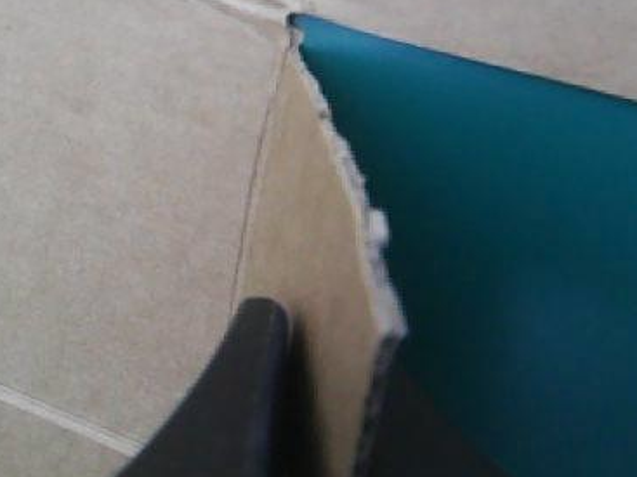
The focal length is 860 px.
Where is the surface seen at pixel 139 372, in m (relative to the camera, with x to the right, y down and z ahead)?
(-0.035, 0.026, 0.172)

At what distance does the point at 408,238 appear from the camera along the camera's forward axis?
0.489ft

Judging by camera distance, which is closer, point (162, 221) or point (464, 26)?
point (464, 26)

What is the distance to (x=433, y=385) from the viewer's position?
0.16 m

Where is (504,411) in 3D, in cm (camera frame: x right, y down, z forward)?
(3.2, 3.0, 15.5)

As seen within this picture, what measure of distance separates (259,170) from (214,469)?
7.8 centimetres

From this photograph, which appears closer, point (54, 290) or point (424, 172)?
point (424, 172)

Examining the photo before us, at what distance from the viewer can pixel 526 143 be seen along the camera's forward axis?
5.38 inches

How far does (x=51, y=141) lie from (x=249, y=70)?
0.144ft

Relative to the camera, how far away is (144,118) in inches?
6.11

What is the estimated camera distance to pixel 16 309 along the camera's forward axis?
17.8cm

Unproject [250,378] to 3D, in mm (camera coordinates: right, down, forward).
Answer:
(-7, 15, 97)

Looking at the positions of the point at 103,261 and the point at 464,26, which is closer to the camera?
the point at 464,26

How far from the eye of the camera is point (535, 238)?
0.466ft

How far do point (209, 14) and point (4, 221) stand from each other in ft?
0.20

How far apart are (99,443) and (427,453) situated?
0.372 feet

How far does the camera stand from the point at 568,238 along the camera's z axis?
0.460ft

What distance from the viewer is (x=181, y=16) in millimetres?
147

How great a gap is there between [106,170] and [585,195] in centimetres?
8.6

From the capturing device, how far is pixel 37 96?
0.16m

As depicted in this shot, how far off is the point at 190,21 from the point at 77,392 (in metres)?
0.08
